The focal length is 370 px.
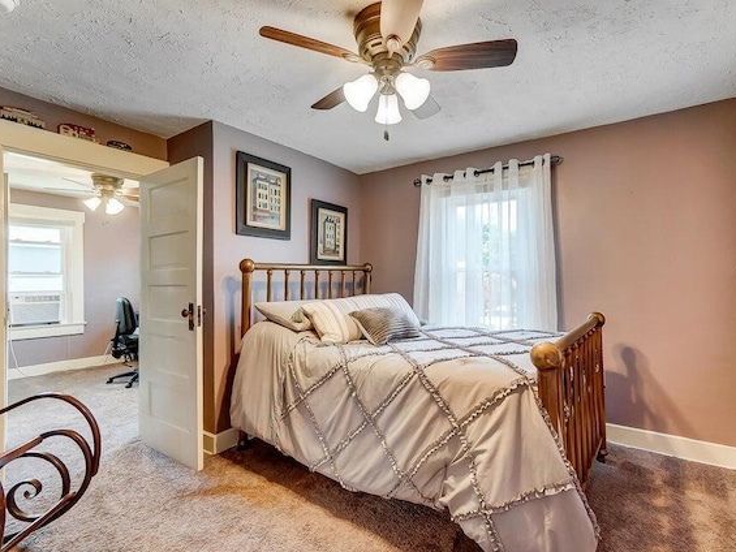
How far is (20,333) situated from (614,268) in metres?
6.24

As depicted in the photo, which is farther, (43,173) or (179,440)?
(43,173)

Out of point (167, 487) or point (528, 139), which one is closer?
point (167, 487)

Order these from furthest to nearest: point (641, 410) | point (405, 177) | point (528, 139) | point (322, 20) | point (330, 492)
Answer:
point (405, 177) → point (528, 139) → point (641, 410) → point (330, 492) → point (322, 20)

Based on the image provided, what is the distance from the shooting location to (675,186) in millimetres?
2334

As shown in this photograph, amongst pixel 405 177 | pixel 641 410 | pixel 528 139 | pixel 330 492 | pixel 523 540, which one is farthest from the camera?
pixel 405 177

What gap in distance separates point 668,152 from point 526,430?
2222 millimetres

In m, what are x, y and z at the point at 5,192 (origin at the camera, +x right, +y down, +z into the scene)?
(-2.06, -0.48, 2.24)

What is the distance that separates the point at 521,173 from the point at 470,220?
1.75 ft

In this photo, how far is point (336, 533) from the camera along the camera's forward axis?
5.71 ft

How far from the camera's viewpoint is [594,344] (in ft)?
6.89

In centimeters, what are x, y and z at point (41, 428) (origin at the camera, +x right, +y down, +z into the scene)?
(-257, 121, 309)

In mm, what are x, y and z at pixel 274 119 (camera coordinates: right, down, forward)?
(-639, -1083, 2610)

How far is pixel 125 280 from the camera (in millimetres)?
5499

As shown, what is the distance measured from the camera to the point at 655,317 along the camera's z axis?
240cm

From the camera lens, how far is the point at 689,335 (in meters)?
2.30

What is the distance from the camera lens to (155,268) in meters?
2.62

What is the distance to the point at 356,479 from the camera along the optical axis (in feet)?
5.91

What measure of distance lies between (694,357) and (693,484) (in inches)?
29.8

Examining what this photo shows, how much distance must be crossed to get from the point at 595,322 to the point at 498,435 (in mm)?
1170

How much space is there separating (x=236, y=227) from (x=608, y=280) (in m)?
2.71

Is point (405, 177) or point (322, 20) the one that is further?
point (405, 177)

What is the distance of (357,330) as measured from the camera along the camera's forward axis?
7.91 feet
